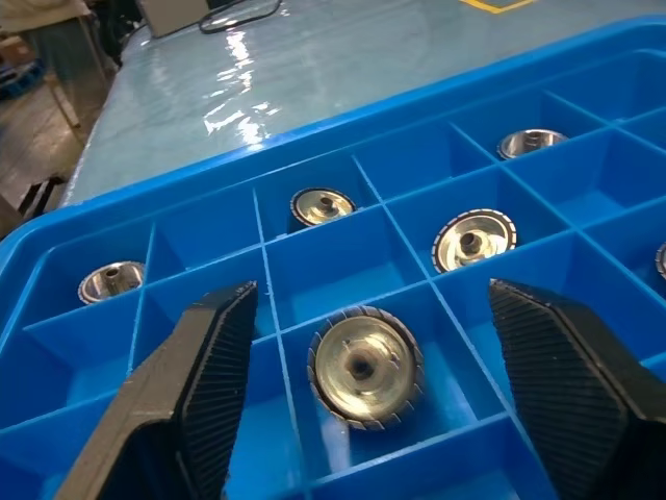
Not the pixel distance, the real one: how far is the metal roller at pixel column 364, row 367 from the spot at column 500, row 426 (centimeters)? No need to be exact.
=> Around 5 centimeters, point to point.
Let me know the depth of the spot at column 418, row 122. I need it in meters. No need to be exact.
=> Estimated at 0.20 meters.
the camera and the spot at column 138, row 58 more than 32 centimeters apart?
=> yes
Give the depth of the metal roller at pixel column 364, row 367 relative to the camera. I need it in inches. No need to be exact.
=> Close to 6 inches.
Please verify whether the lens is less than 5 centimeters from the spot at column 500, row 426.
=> no
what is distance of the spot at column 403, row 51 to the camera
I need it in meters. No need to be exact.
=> Approximately 0.45 meters.
